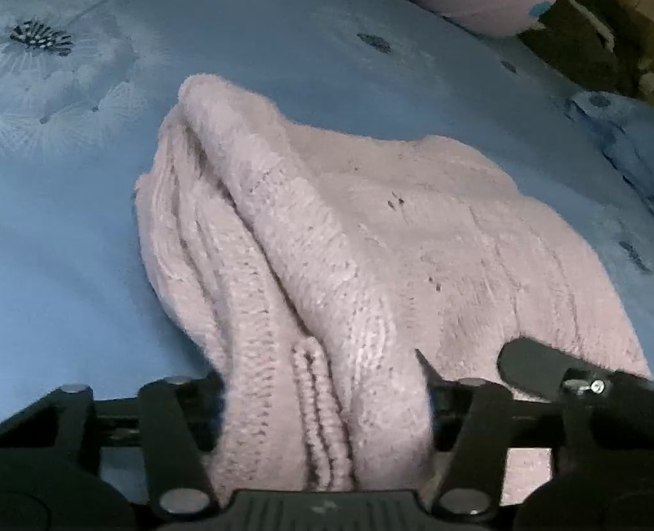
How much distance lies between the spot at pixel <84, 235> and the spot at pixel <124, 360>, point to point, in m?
0.058 meters

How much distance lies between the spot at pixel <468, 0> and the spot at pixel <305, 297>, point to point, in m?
0.710 meters

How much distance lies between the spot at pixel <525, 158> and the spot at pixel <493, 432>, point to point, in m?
0.469 meters

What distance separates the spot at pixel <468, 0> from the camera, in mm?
647 millimeters

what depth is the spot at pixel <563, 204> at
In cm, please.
44.0 centimeters

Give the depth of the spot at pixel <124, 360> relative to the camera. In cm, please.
16.1 centimeters

